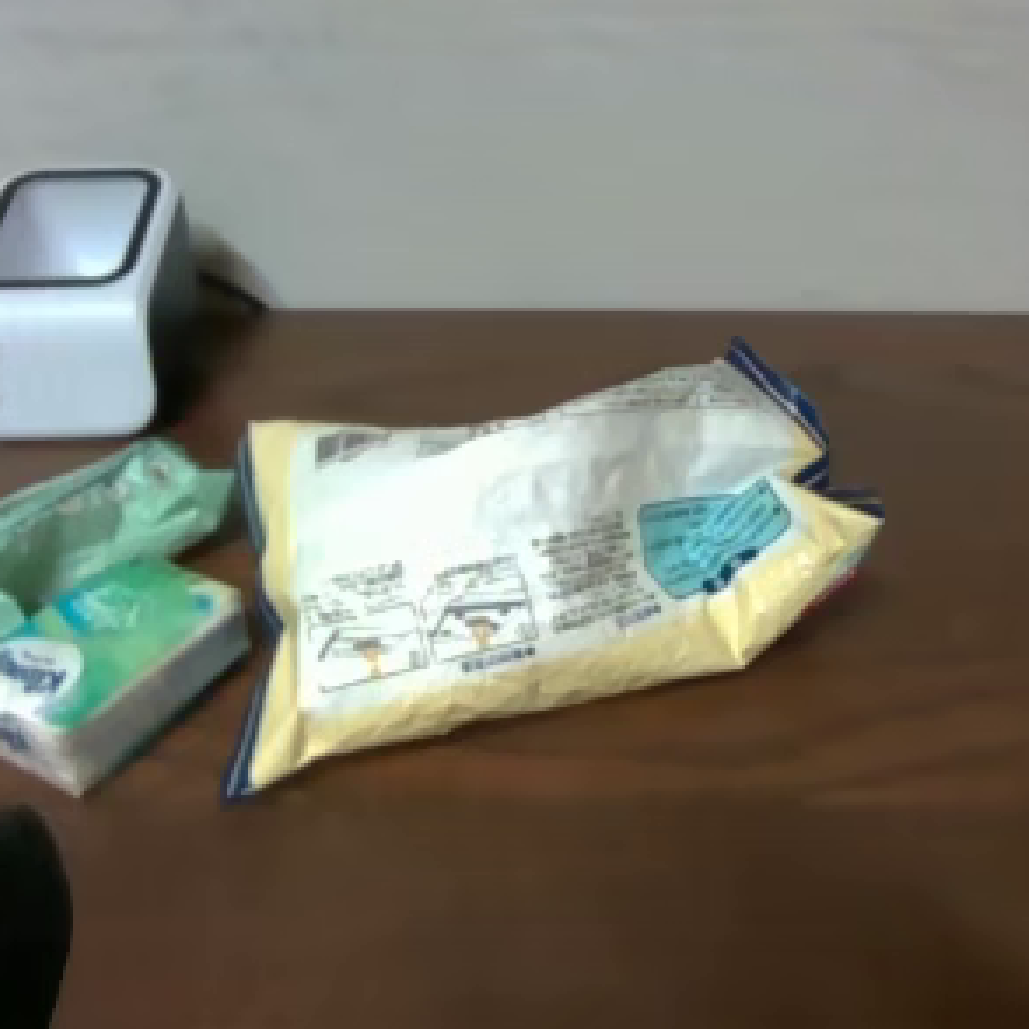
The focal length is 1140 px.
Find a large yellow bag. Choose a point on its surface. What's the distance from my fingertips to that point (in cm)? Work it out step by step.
Where the fingertips would meet: pixel (621, 902), depth ≈ 9.5 cm
Large yellow bag: pixel (558, 558), depth ≈ 33.2 cm
Ahead = object depth - fingertip depth = 33.2 - 9.5 = 23.7 cm
Right of the fingertips ≈ -1.9 cm
Down from the fingertips ≈ -1.4 cm
Total distance = sqrt(ahead^2 + right^2 + down^2) = sqrt(23.7^2 + (-1.9)^2 + (-1.4)^2) = 23.8 cm
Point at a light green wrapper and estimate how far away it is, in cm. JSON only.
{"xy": [131, 505], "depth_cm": 39.4}
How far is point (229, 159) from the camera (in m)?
0.57
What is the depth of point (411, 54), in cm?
53.9
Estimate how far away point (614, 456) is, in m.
0.34
